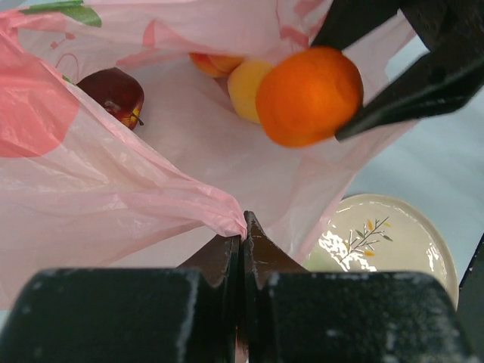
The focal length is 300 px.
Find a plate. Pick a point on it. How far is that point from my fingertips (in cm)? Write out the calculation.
Where the fingertips would meet: pixel (240, 215), depth ≈ 14.9 cm
Plate: pixel (375, 232), depth ≈ 37.9 cm
Forward = object depth - fingertip depth = 37.9 - 14.9 = 23.0 cm
Right of the fingertips ≈ 17.2 cm
Down from the fingertips ≈ 5.0 cm
Distance = √(forward² + right² + down²) = √(23.0² + 17.2² + 5.0²) = 29.2 cm
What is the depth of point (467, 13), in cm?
12.7
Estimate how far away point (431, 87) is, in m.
0.147
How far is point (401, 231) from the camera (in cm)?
38.4
